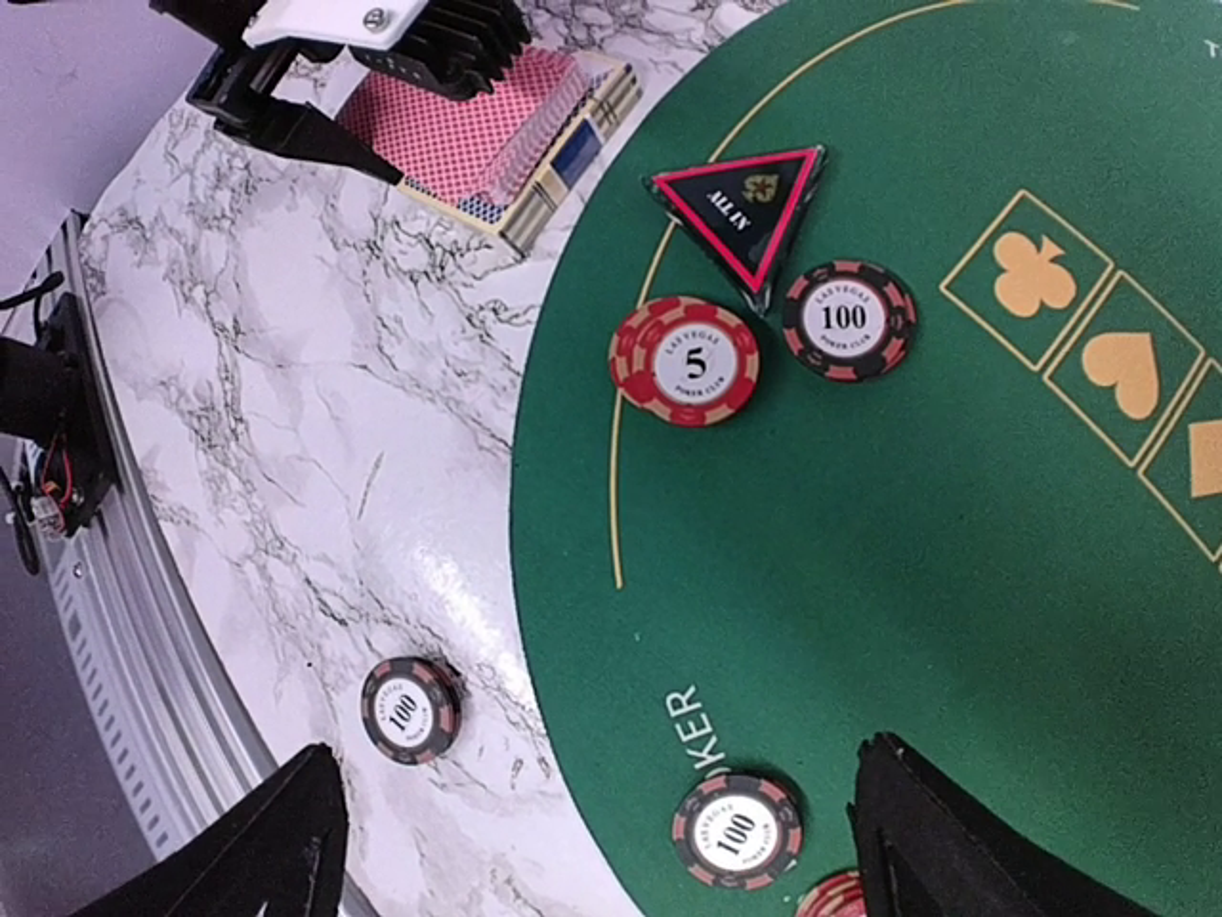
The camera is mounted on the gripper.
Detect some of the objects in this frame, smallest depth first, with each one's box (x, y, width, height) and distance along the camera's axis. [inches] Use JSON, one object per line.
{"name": "green poker mat", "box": [512, 0, 710, 917], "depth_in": 6.8}
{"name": "black poker chip", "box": [672, 774, 132, 116], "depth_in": 6.9}
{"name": "black poker chip", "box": [783, 260, 133, 122], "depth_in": 7.6}
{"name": "red poker chip", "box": [621, 296, 139, 132], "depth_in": 8.0}
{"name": "black triangular all-in button", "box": [649, 147, 176, 166], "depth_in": 8.3}
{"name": "red poker chip", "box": [607, 296, 82, 111], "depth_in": 8.5}
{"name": "black poker chip", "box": [361, 657, 99, 109], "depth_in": 8.6}

